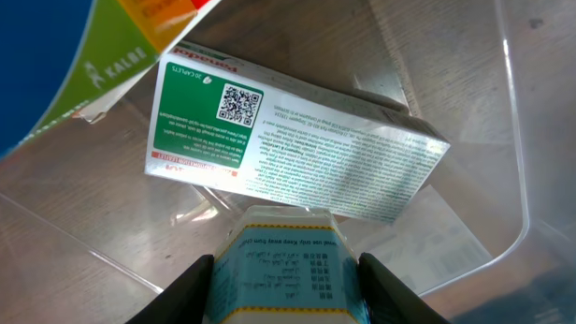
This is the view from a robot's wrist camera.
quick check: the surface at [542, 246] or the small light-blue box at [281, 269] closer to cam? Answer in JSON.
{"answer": "small light-blue box at [281, 269]"}
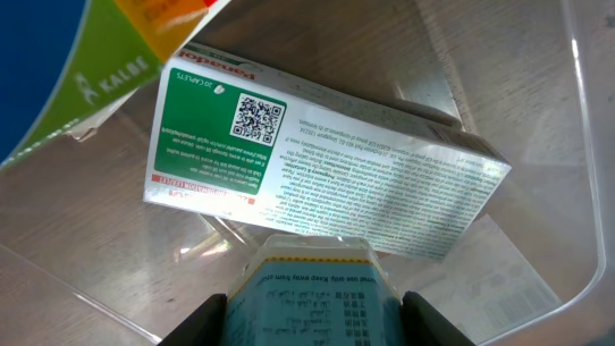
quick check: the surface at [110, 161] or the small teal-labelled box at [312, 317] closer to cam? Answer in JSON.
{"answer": "small teal-labelled box at [312, 317]"}
